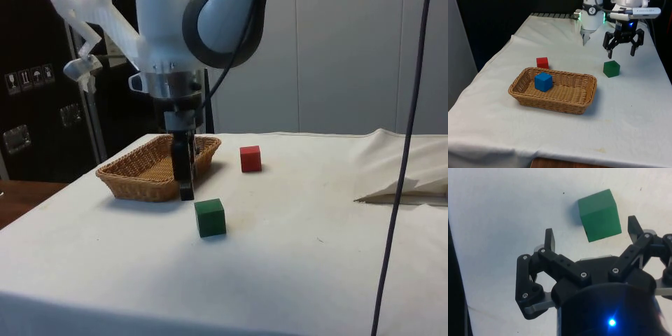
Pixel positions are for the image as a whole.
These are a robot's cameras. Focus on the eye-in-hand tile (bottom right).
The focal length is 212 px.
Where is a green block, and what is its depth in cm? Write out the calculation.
Pixel: (600, 215)
Edges: (592, 194), (607, 237)
Apparent size = sqrt((607 - 592)^2 + (237 - 194)^2) = 46 px
Actual size: about 6.5 cm
Distance = focal length * actual size / apparent size = 212 * 6.5 / 46 = 30.0 cm
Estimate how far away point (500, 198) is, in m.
0.325
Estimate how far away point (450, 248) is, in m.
0.390
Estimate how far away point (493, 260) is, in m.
0.406
